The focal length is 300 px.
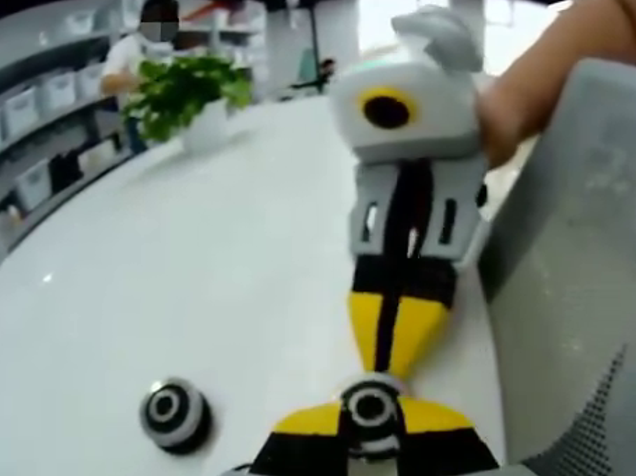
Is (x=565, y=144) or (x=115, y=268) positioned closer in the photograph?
(x=565, y=144)

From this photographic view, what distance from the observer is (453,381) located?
13.2 centimetres

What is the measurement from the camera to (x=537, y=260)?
171 millimetres

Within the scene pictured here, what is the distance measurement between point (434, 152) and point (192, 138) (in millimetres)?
722

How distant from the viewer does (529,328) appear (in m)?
0.158

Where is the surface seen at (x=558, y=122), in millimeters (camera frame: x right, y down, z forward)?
(169, -92, 152)

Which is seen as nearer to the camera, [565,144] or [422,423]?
[422,423]

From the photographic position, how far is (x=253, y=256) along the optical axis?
10.49 inches

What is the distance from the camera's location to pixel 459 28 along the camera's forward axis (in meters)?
0.104

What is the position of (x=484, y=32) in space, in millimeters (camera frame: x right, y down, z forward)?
(2379, -3326, 3282)

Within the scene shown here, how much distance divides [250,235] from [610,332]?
0.307 metres

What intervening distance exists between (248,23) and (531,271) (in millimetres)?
4268

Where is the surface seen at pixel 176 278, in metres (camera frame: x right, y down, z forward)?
(-0.135, 0.035, 0.258)

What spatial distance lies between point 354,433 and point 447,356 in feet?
0.242

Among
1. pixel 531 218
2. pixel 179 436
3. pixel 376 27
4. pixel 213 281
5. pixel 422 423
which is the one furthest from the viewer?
pixel 376 27

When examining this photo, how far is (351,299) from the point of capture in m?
0.154

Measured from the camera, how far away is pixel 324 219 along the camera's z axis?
30.2 cm

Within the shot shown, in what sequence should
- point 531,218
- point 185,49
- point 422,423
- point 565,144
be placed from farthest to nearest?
1. point 185,49
2. point 531,218
3. point 565,144
4. point 422,423

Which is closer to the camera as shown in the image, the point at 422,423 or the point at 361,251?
the point at 422,423

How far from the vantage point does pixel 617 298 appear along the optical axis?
0.097 m

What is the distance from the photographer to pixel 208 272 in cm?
25.7

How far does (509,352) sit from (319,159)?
0.399m

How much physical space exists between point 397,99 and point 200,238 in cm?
26.4
